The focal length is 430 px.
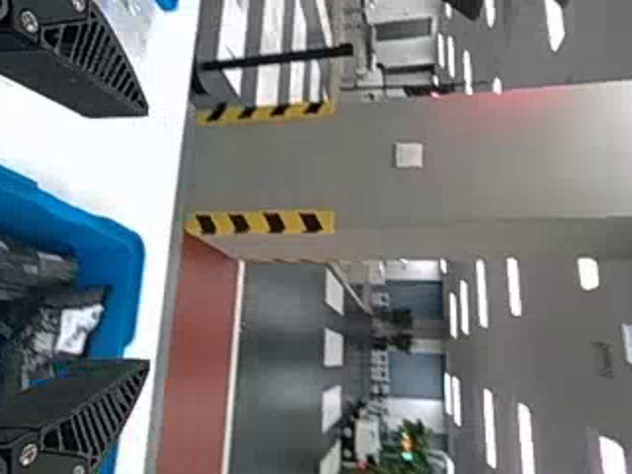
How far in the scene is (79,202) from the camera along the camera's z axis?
1.604 feet

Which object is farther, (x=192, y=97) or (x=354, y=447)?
(x=354, y=447)

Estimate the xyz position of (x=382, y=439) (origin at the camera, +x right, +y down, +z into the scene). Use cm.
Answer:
(140.3, 432.7, 918.6)

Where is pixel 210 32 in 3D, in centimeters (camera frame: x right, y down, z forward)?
(-64.4, -124.4, 257.2)

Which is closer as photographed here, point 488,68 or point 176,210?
point 176,210

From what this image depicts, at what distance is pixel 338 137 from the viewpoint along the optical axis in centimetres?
220.6

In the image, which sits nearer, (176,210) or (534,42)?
(176,210)

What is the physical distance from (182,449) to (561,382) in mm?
3755

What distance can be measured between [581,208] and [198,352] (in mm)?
2149

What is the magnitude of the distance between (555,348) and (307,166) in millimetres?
3732

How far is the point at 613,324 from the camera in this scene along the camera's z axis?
3.26 metres

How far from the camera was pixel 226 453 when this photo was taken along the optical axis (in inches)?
115.88

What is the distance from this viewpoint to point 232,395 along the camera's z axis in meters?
3.06

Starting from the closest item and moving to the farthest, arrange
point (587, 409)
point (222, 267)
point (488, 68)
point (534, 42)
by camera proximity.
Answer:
point (222, 267), point (587, 409), point (534, 42), point (488, 68)

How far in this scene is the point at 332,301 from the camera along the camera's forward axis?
7171 mm

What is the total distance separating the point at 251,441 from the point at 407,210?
7.951 feet

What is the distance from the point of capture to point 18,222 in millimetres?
380

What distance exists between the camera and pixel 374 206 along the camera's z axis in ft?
6.77

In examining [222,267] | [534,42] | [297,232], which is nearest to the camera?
[297,232]

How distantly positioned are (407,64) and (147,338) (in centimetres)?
1200.7

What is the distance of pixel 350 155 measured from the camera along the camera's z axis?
85.26 inches

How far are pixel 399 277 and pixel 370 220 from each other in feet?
36.31

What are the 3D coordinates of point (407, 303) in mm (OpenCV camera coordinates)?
(2684, 1943, 12699)
